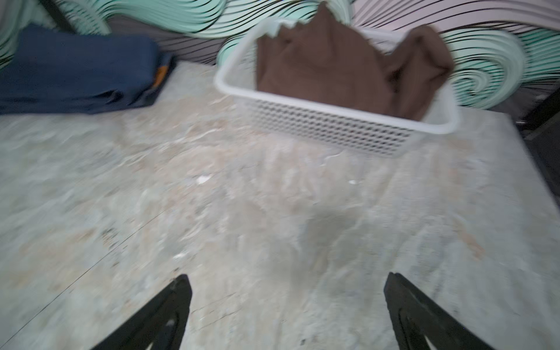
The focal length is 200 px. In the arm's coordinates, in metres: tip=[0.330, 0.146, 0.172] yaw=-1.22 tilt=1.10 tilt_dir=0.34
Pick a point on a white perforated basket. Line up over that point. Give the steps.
White perforated basket: at (383, 135)
Going straight down, the gripper lands at: (280, 311)
Offset right in the image ≈ 0.148 m
Offset up in the image ≈ 0.201 m
Image right, in the arm's axes = (cos(yaw), sin(yaw)) = (cos(-1.22), sin(-1.22)) = (0.344, -0.939)
Image up, in the arm's axes = (-sin(yaw), cos(yaw)) = (0.939, 0.344)
Move = offset right · image right + offset up · image up = 0.148 · (0.344, -0.939) + 0.201 · (0.939, 0.344) = (0.240, -0.070) m
Target = tip + move = (0.330, 0.146) + (0.240, -0.070) = (0.570, 0.076) m
Distance to move = √(0.240² + (-0.070)²) = 0.250 m
Lined up already (within 0.02 m)? 0.250 ≥ 0.02, so no
